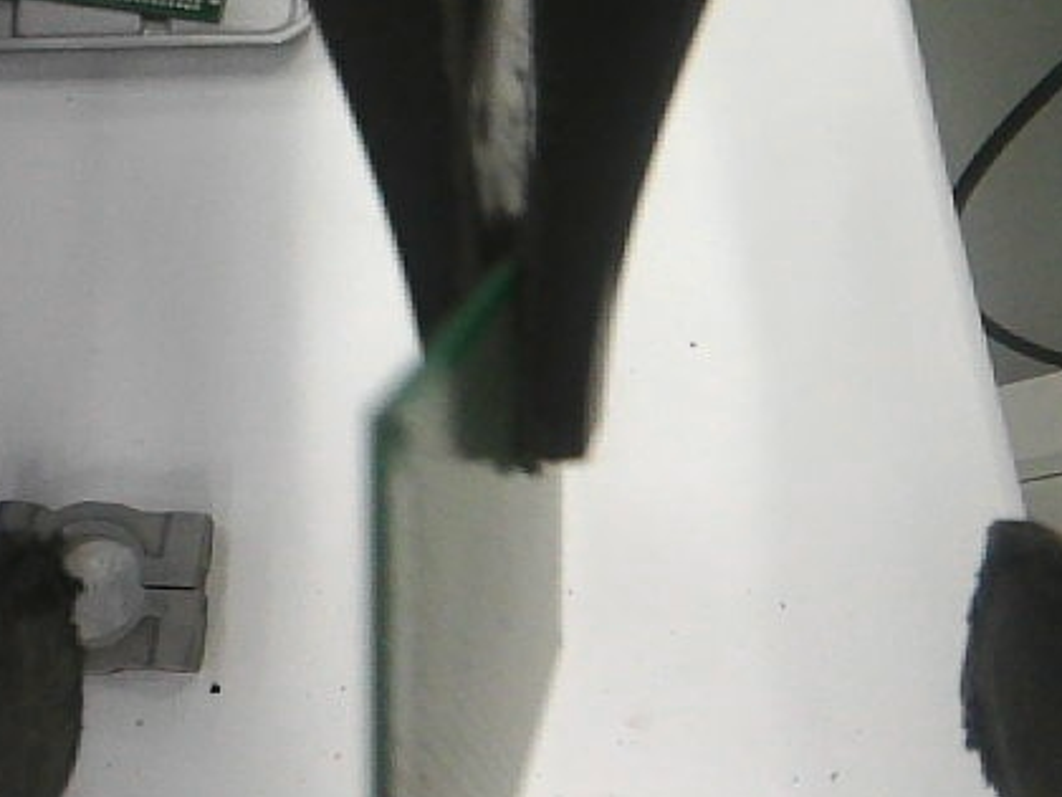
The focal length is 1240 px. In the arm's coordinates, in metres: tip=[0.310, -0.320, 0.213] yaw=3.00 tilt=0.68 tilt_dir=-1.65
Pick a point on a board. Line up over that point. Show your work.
Board: pixel (456, 712)
Spot straight below the gripper: (505, 685)
Gap right in the picture ≈ -0.004 m
Gap up in the picture ≈ -0.003 m
Picture right, in the arm's axes = (cos(yaw), sin(yaw)) = (cos(3.00), sin(3.00)) = (-0.990, 0.141)
Picture up, in the arm's axes = (-sin(yaw), cos(yaw)) = (-0.141, -0.990)
Move = gap right * picture right + gap up * picture up = -0.004 * (-0.990, 0.141) + (-0.003) * (-0.141, -0.990) = (0.004, 0.002) m
Target = tip + move = (0.310, -0.320) + (0.004, 0.002) = (0.314, -0.318) m
Distance to move = sqrt(0.004^2 + 0.002^2) = 0.004 m
Lined up already (within 0.02 m)? 0.004 < 0.02, so yes
